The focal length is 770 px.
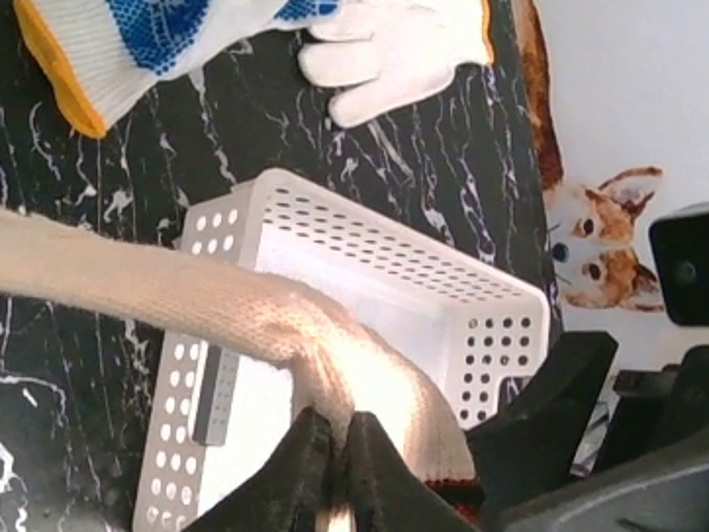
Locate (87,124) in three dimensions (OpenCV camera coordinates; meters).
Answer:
(-0.139, -0.073, 0.402)

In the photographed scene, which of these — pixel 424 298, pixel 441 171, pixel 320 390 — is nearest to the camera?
pixel 320 390

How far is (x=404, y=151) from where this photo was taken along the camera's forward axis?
2.003 ft

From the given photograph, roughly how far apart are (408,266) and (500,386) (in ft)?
0.441

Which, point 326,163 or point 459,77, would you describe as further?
point 459,77

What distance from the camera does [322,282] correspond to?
20.79 inches

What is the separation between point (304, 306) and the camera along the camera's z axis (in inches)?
5.65

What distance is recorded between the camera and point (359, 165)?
22.45 inches

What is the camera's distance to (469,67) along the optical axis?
2.247 ft

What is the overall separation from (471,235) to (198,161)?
0.281m

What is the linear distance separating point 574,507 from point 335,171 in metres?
0.410

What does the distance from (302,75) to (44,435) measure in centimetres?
29.3

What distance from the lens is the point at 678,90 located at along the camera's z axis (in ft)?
2.392

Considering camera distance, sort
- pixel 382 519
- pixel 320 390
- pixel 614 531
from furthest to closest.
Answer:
pixel 614 531
pixel 320 390
pixel 382 519

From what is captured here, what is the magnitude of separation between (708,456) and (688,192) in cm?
61.6

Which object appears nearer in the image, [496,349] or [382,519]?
[382,519]

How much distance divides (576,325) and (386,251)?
16.01 inches

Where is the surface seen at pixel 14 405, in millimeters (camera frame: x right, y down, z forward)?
(-168, 69, 372)

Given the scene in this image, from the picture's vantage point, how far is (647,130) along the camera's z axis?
2.475 feet

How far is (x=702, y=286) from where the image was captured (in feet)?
0.880

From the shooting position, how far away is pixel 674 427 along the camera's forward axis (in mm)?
232

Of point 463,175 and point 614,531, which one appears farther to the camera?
point 463,175

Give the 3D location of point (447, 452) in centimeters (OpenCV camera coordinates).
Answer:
(1.9, 3.9, 15.9)
